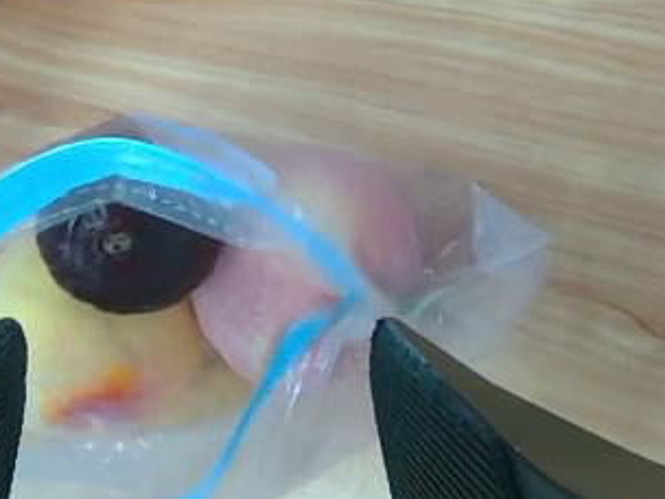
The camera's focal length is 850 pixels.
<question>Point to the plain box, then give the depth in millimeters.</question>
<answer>Not in the image.</answer>
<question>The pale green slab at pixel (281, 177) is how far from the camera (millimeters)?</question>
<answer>Not visible.</answer>
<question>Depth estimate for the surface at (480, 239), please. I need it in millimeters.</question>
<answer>Roughly 293 millimetres.</answer>
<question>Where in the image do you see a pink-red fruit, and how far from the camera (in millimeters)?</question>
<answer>(281, 287), 239 millimetres</answer>
